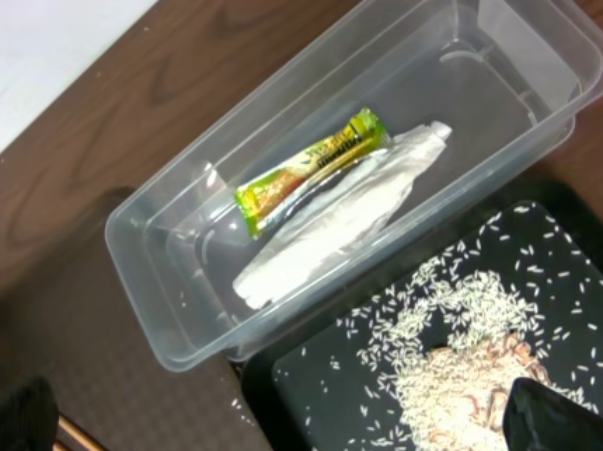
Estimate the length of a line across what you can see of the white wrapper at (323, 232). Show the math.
Real size ≈ 19.8 cm
Endpoints: (243, 296), (451, 132)
Apparent size = √((451 − 243)² + (296 − 132)²) = 265 px
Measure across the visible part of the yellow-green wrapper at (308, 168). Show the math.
Real size ≈ 13.1 cm
Endpoints: (245, 215), (377, 118)
Apparent size = √((377 − 245)² + (215 − 118)²) = 164 px
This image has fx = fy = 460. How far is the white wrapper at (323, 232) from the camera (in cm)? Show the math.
Depth = focal length × real size ÷ apparent size = 460 × 19.8 ÷ 265 = 34.4 cm
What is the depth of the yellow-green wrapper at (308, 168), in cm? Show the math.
Depth = focal length × real size ÷ apparent size = 460 × 13.1 ÷ 164 = 36.7 cm
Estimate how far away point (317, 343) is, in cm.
37.0
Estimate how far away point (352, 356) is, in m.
0.358
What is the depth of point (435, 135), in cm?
32.8
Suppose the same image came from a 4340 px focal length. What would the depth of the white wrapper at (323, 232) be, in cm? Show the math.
Depth = focal length × real size ÷ apparent size = 4340 × 19.8 ÷ 265 = 324.3 cm
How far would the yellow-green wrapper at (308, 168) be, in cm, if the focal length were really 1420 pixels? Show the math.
Depth = focal length × real size ÷ apparent size = 1420 × 13.1 ÷ 164 = 113.4 cm
